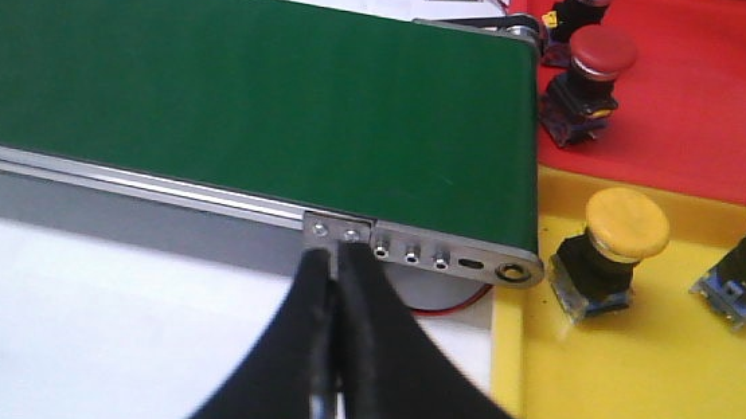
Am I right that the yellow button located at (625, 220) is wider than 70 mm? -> no
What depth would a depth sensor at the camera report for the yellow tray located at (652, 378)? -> approximately 335 mm
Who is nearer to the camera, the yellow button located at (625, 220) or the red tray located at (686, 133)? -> the yellow button
